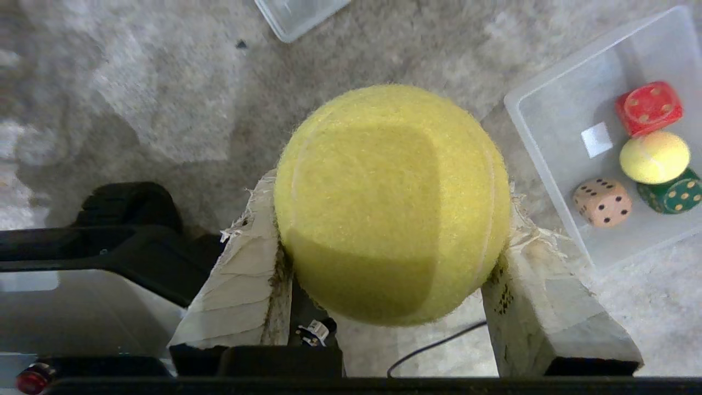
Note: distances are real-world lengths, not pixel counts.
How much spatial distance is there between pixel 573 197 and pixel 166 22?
0.587m

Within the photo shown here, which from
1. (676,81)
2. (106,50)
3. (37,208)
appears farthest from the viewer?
(37,208)

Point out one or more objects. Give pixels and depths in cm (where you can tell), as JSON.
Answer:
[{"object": "dark green die", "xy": [672, 192], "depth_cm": 43.5}, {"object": "held tennis ball", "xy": [392, 203]}, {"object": "red die", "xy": [649, 107], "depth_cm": 39.6}, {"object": "peach die", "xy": [601, 202], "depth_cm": 44.5}]

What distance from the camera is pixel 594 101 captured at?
44.7 cm

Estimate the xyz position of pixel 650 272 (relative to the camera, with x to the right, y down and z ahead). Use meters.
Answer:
(0.458, 0.111, 0.540)

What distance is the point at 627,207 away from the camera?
44.6cm

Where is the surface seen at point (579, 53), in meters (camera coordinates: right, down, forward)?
(0.276, -0.179, 0.427)

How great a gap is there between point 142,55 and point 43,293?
0.313 meters

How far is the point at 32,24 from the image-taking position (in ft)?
1.465

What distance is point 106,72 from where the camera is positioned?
1.522 feet

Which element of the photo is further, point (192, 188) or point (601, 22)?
point (192, 188)

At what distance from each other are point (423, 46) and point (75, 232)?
1.392ft

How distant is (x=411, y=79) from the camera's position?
44.8 centimetres

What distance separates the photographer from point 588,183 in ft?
1.578

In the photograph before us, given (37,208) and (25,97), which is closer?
(25,97)

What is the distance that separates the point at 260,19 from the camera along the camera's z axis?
0.431 meters

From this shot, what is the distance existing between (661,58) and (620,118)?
2.93 inches

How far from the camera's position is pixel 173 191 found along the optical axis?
0.525 m
